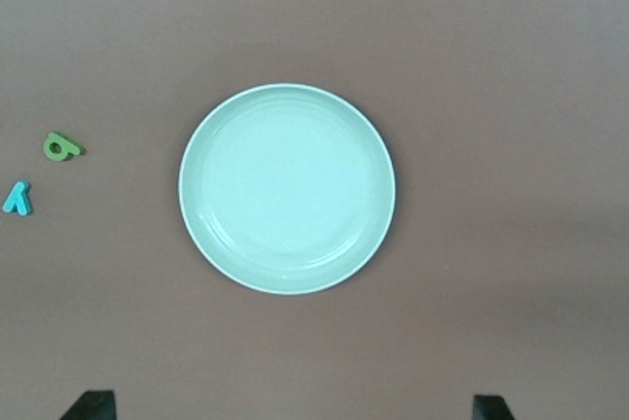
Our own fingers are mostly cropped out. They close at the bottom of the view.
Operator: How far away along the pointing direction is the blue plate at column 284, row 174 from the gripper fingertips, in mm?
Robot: 414 mm
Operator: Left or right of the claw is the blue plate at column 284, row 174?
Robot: left
